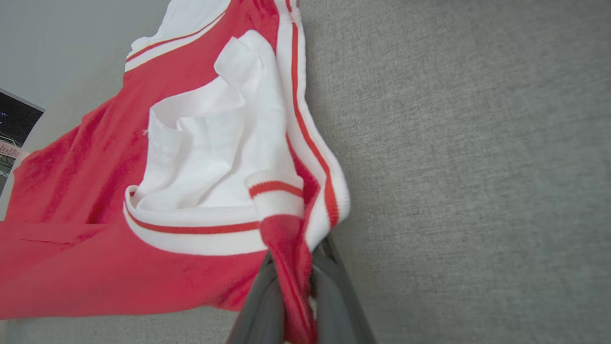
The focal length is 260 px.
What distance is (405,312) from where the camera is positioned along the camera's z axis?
3.77 inches

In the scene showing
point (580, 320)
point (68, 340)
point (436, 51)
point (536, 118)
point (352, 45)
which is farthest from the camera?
point (68, 340)

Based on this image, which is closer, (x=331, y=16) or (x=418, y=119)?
(x=418, y=119)

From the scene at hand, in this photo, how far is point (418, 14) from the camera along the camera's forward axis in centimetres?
14.0

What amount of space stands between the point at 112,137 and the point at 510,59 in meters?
0.260

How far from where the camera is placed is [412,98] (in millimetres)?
124

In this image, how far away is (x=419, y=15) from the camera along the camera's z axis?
0.139 meters

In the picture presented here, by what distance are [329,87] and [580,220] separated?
4.61 inches

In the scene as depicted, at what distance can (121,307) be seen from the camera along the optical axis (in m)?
0.146

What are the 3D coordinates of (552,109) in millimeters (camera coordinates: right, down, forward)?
(92, -23, 99)

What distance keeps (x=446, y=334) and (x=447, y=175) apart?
59 millimetres

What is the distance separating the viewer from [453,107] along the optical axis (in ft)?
0.376

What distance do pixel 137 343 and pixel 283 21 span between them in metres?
0.220

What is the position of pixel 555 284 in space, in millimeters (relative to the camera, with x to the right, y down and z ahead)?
(82, 36, 81)

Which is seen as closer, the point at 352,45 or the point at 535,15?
the point at 535,15

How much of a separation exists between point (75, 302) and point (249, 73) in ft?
0.598

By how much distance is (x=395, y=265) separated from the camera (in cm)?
10.3

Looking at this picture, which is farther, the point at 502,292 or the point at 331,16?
the point at 331,16

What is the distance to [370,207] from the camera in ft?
0.375

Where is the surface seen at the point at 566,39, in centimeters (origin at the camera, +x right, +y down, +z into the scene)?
(10.3, -5.3, 10.6)

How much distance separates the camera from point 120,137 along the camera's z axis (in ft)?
0.675

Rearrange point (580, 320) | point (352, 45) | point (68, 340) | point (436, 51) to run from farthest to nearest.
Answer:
point (68, 340)
point (352, 45)
point (436, 51)
point (580, 320)

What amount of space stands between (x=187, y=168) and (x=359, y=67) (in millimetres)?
106
